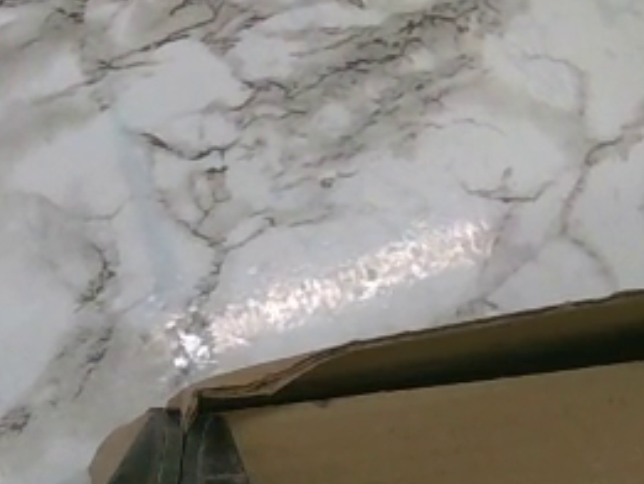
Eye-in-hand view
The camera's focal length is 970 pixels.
Question: Estimate depth: the surface at (509, 166). Report lengths in centimetres.
Answer: roughly 34.8 cm

Question: Can you tell how far the surface at (549, 154) is from the camera (centimetres)?
Answer: roughly 35.4 cm

Question: Tell me the distance between the camera and the surface at (250, 169). Report lengths in centimetres.
Answer: roughly 31.8 cm

Question: Please identify which of the surface at (45, 285) and the surface at (608, 253) is nearest the camera.
Answer: the surface at (45, 285)

Question: Please tell me the depth of the surface at (151, 35) as seen from the camera. Report lengths in centimetres.
Answer: roughly 32.2 cm

Question: Give me the depth of the surface at (240, 270). Report lengths in centimetres.
Answer: roughly 30.7 cm

